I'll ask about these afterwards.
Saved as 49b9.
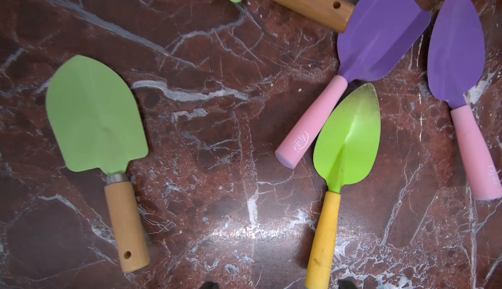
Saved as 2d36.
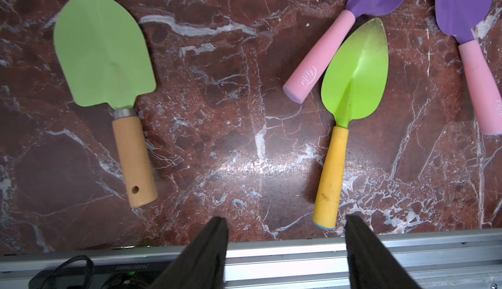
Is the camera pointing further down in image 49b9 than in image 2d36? no
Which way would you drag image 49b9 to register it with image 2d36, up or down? up
